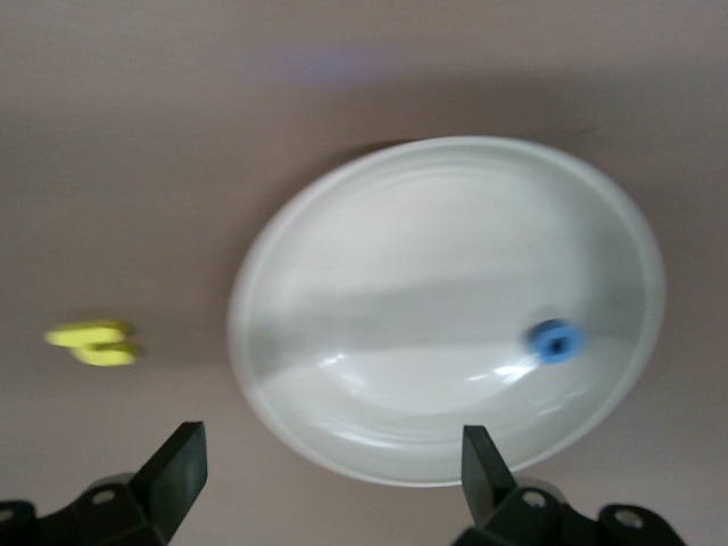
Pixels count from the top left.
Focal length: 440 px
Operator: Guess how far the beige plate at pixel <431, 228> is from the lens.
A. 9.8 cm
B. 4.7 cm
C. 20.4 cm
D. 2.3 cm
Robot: C
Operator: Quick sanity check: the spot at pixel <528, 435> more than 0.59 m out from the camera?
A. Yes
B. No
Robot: B
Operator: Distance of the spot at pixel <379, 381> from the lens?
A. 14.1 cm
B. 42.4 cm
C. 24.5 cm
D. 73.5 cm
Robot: C
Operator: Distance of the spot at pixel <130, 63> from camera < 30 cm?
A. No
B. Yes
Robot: B
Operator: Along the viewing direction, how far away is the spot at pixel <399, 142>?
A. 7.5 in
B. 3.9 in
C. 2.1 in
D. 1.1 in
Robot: A
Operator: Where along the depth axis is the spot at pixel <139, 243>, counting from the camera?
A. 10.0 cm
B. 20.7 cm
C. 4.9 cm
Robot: B
